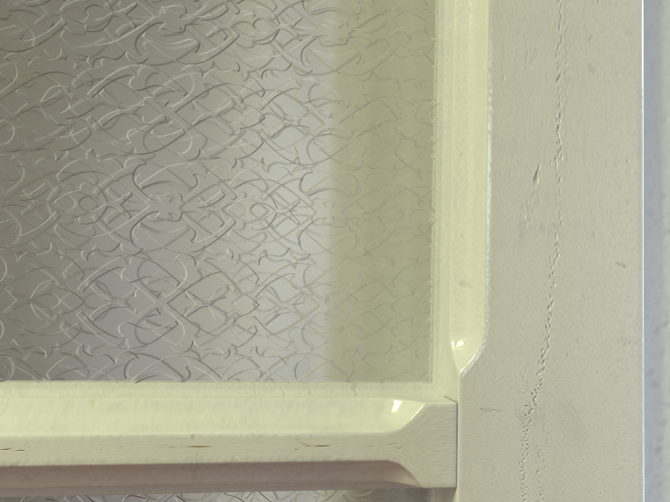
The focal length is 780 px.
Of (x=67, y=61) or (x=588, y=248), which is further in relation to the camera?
(x=588, y=248)

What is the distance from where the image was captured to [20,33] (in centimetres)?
28

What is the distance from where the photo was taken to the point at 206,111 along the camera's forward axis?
0.30 meters

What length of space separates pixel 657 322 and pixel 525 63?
0.12 metres

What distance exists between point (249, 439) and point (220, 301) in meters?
0.05

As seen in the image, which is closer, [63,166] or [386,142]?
[63,166]

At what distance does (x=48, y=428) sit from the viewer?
0.89ft

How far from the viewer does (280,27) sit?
30 centimetres

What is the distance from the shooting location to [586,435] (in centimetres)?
31

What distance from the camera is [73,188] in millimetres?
285

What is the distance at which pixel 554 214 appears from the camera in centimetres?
31

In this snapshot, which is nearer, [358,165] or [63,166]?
[63,166]

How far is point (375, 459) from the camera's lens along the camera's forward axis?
294 millimetres

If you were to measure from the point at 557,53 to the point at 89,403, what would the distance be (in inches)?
8.8

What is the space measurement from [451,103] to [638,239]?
9 centimetres

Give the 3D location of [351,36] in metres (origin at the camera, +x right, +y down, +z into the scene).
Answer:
(0.01, -0.09, 0.31)

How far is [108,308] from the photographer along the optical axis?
0.95 ft

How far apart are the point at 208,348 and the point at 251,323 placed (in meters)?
0.02

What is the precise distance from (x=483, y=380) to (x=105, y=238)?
6.0 inches

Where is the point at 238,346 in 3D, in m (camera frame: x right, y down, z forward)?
(-0.04, 0.04, 0.30)

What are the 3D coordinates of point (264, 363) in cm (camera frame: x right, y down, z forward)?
(-3, 4, 30)
